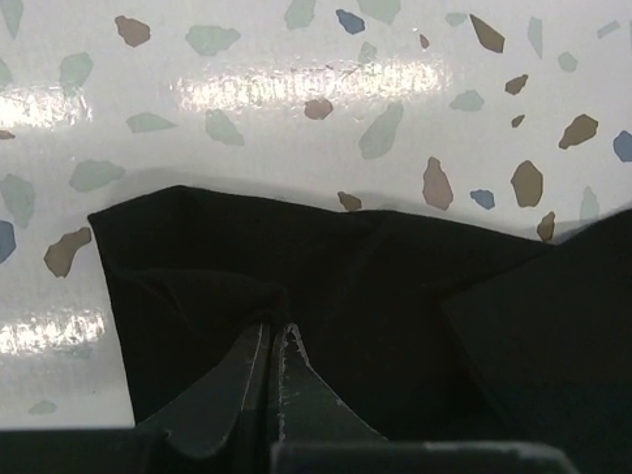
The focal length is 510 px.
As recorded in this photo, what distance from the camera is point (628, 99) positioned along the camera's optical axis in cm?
21.4

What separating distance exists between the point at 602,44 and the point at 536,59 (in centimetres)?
3.1

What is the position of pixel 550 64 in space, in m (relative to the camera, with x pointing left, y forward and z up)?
(-0.092, 0.201, 0.068)

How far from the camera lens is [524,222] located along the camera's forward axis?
210 mm

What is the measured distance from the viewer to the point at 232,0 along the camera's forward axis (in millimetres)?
167

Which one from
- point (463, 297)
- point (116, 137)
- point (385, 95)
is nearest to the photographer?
point (116, 137)

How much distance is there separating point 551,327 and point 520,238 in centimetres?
4.7

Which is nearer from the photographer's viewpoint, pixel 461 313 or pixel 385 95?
pixel 385 95

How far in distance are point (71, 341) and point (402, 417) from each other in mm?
138

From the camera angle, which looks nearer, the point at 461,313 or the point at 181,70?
the point at 181,70

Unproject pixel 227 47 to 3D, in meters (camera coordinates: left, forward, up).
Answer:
(0.030, 0.169, 0.063)

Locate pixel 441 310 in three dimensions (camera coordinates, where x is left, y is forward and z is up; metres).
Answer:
(-0.052, 0.214, -0.031)

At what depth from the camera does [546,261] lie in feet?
0.714

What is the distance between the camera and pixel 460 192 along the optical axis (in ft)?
0.658

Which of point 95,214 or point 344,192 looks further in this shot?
point 344,192

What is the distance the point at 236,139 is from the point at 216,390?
0.340 feet

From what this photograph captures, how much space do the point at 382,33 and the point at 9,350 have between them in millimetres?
169

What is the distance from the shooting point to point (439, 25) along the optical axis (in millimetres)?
187

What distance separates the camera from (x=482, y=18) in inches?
7.51

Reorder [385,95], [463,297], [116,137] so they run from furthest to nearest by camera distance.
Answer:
[463,297] > [385,95] > [116,137]

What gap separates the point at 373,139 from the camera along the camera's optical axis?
0.188 metres

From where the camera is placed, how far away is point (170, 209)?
0.172 m
